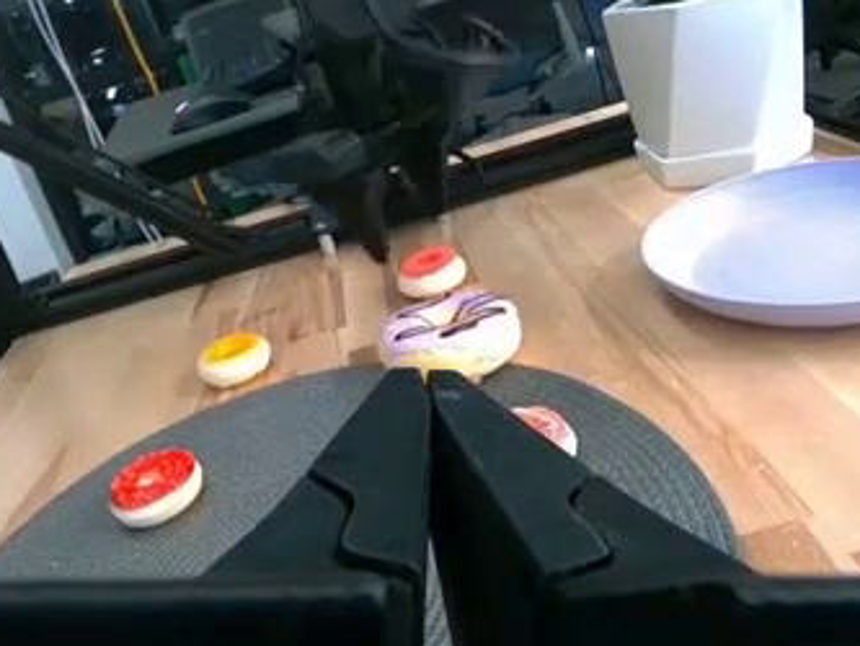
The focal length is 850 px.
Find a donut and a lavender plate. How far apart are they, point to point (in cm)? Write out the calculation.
Donut: pixel (158, 484), depth: about 43.0 cm
Lavender plate: pixel (840, 241), depth: about 49.1 cm
Gap across the image: about 40.5 cm
Depth gap = 49.1 - 43.0 = 6.1 cm
Distance = sqrt(gap across the image^2 + depth gap^2) = sqrt(40.5^2 + 6.1^2) = 41.0 cm
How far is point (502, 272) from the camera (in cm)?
60.1
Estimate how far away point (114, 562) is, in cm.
40.9
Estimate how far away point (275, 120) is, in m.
1.145
